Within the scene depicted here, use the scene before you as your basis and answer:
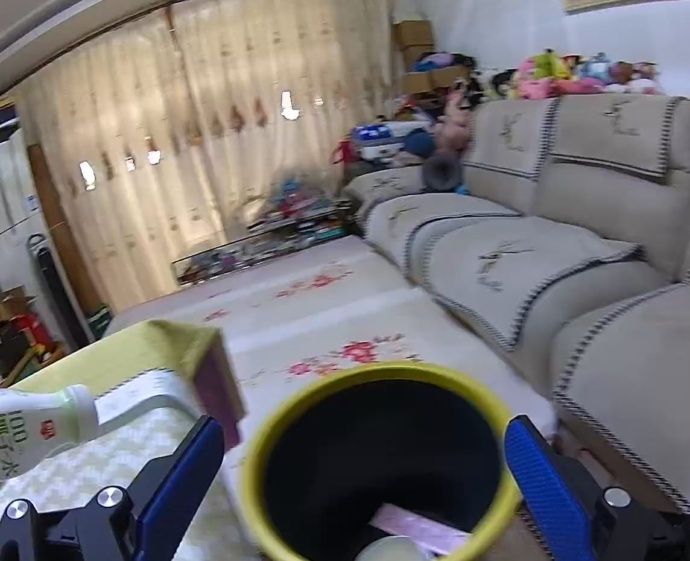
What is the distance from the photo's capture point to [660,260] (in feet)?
2.745

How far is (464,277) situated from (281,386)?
2.214 feet

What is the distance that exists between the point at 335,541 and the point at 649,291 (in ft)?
3.229

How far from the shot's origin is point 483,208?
5.196 ft

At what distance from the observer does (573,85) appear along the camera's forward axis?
1.218m

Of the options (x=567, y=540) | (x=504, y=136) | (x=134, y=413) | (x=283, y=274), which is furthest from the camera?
(x=283, y=274)

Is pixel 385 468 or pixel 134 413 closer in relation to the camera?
pixel 134 413

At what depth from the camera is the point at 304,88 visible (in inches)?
98.27

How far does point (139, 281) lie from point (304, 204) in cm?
143.3

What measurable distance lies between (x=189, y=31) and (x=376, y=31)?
140.6 centimetres

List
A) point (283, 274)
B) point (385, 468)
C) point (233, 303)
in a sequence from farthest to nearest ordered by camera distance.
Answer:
point (283, 274) > point (233, 303) > point (385, 468)

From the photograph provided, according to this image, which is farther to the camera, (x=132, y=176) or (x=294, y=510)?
(x=132, y=176)

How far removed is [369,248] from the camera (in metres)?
2.191

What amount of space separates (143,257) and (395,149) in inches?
78.66

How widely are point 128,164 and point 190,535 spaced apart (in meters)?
2.860

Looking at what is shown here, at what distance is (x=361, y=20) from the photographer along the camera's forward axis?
7.715 feet

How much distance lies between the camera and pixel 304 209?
259.1 centimetres

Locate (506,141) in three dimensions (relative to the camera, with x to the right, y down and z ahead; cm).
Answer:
(77.4, -70.2, 161.1)

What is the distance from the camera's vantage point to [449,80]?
204.7 cm

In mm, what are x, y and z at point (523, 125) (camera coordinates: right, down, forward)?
(812, -745, 1484)

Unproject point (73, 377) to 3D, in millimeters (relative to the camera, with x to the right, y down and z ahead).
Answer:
(-351, 112, 370)

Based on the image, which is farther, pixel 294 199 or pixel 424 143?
pixel 294 199

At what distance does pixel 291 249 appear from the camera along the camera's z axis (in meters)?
2.470
